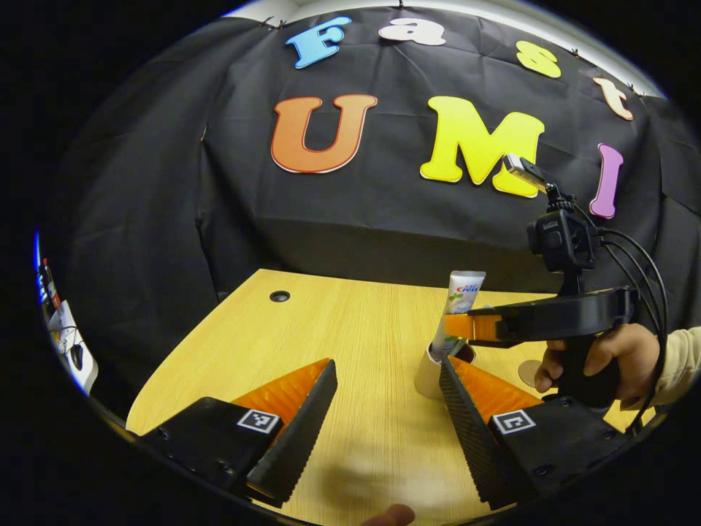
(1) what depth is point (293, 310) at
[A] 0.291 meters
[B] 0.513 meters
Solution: B
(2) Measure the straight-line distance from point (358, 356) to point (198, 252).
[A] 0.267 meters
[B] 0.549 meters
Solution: B
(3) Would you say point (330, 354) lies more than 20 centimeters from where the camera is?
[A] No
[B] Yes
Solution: B
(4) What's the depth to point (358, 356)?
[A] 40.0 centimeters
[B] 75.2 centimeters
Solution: A
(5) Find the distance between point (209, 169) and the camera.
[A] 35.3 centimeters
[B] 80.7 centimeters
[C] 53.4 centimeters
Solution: C
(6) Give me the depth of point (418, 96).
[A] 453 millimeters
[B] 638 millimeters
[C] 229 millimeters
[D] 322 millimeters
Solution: A
